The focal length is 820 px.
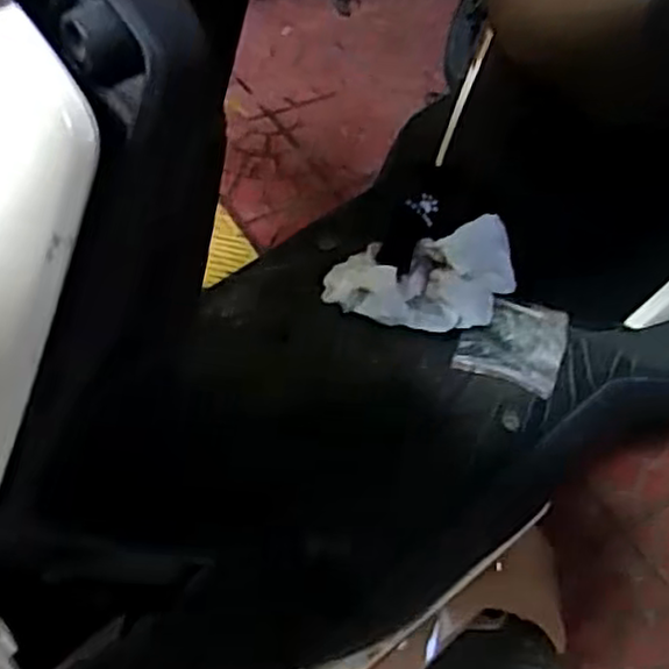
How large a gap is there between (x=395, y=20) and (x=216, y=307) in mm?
1162

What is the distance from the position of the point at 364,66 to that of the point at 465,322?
3.501 ft

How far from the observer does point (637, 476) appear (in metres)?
1.15

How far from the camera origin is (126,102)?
8.78 inches

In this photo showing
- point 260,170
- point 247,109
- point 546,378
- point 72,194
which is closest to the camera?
point 72,194

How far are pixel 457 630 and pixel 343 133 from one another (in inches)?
37.03

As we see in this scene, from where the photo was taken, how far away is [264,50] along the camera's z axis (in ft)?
5.75

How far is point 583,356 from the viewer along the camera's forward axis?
0.81m

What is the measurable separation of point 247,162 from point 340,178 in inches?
6.95

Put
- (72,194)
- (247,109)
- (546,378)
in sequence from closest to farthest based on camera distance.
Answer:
(72,194), (546,378), (247,109)

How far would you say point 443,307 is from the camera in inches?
30.56

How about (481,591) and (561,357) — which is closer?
(561,357)

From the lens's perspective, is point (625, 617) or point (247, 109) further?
point (247, 109)

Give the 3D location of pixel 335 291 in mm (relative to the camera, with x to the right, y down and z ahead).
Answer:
(1, -42, 805)

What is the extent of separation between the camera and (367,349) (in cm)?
79.7

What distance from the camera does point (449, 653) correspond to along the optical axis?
0.93 metres

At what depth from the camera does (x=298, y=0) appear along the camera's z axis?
186.4 cm

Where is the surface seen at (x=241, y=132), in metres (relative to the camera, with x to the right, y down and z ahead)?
(-0.178, -0.388, 1.580)

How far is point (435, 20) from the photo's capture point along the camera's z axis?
1.74 meters

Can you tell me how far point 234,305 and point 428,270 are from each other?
199 mm

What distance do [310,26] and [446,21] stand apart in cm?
28.6

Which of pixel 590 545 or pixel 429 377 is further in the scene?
pixel 590 545

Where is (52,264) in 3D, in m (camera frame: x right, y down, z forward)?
(-0.065, -0.016, 0.191)
